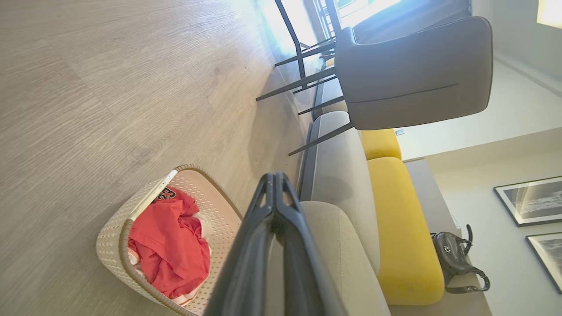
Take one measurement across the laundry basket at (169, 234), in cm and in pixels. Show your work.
Real span: about 23.4 cm
Edge pixels: (141, 293), (202, 170)
Apparent span = sqrt((202 - 141)^2 + (293 - 170)^2) = 137 px
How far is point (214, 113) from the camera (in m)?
0.776
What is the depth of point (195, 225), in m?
0.521
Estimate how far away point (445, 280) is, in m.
1.380
